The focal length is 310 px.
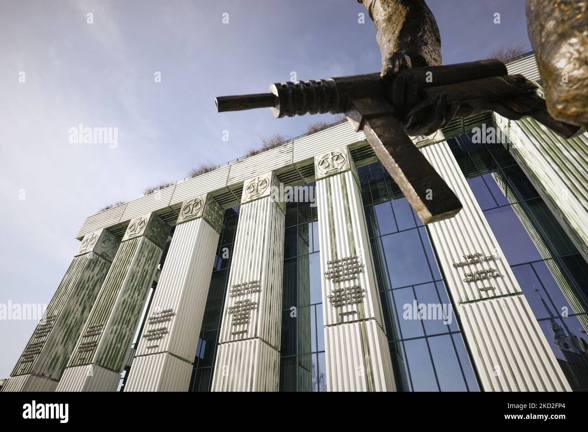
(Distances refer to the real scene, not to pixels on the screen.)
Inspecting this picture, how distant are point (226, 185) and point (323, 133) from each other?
16.3 feet

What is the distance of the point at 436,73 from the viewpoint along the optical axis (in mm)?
1547

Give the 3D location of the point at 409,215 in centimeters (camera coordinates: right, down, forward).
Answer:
(446, -1, 1195)

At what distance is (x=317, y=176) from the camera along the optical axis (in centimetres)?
1212

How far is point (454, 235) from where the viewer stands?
8359 millimetres

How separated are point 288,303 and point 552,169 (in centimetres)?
939

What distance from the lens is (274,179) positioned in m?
13.5

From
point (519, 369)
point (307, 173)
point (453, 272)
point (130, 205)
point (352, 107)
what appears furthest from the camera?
point (130, 205)

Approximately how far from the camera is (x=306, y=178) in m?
13.9

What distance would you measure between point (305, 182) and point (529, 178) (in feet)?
26.8

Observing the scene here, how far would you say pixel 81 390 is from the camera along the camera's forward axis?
1009 centimetres

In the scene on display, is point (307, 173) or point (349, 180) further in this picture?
point (307, 173)

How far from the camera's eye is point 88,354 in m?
11.0

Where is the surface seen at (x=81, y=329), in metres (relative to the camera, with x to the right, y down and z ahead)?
(-9.22, 4.93, 13.41)

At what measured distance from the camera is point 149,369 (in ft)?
31.6

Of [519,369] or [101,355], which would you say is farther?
[101,355]

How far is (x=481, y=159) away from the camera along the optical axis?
12.2 meters

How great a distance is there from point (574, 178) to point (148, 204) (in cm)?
1666

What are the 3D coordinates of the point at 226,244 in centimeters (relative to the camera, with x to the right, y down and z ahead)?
(-344, 145, 1586)

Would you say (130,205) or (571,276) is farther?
(130,205)

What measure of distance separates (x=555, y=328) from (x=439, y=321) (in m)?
2.70

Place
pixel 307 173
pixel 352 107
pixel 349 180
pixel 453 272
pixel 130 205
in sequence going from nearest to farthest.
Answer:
1. pixel 352 107
2. pixel 453 272
3. pixel 349 180
4. pixel 307 173
5. pixel 130 205

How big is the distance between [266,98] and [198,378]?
13.0 metres
